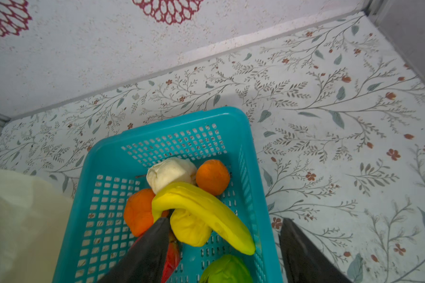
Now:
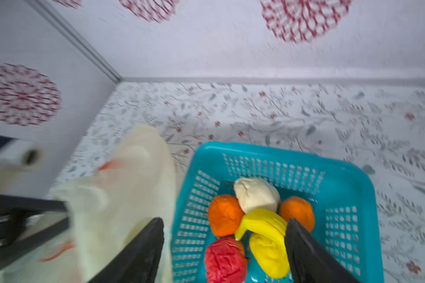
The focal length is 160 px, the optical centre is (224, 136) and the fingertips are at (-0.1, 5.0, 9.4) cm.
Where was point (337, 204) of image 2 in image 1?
[238, 151]
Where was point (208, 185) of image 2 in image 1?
[119, 188]
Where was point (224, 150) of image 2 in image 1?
[119, 143]
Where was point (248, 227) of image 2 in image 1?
[158, 207]
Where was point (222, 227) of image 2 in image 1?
[140, 223]
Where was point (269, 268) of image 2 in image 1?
[187, 236]
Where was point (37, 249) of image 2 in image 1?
out of view
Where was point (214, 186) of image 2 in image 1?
[131, 186]
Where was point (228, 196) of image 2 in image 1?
[143, 189]
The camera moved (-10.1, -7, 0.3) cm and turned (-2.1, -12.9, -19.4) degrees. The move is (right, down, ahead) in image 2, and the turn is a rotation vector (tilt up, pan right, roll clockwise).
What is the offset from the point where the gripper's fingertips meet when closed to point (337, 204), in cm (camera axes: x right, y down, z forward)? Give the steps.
In image 1: (238, 151)
Lens distortion: small
Without the rotation = (238, 151) rotated by (2.1, 12.9, 19.4) degrees = (270, 156)
Shift in x = 270 - 337 = -67 px
Pixels from centre = 270 - 224 = 46 px
Depth = (focal length * move right - pixels from centre * move ahead) / shift = (160 * (-10.1) - 46 * 0.3) / (-67) = (-1616 - 13.8) / (-67) = -1629.8 / (-67) = 24.3 cm
Right of the camera: about 17.1 cm
Down from the camera: about 9.8 cm
From the fingertips = (right, down, depth) - fingertips = (17.1, 9.8, 24.3) - (-0.1, 5.0, 9.4) = (17.2, 4.8, 14.9) cm
Between the fingers? no
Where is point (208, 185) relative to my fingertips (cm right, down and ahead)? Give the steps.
In image 1: (119, 188)
Lens distortion: small
Without the rotation = (119, 188) rotated by (2.1, 12.9, 19.4) degrees = (156, 149)
Shift in x = 156 - 208 = -52 px
Pixels from centre = 156 - 224 = -68 px
Depth = (focal length * move right - pixels from centre * move ahead) / shift = (160 * (-10.1) - (-68) * 0.3) / (-52) = (-1616 - (-20.4)) / (-52) = -1595.6 / (-52) = 30.7 cm
Right of the camera: about -3.2 cm
Down from the camera: about 8.9 cm
From the fingertips = (right, down, depth) - fingertips = (-3.2, 8.9, 30.7) - (-0.1, 5.0, 9.4) = (-3.1, 3.9, 21.3) cm
Between the fingers? no
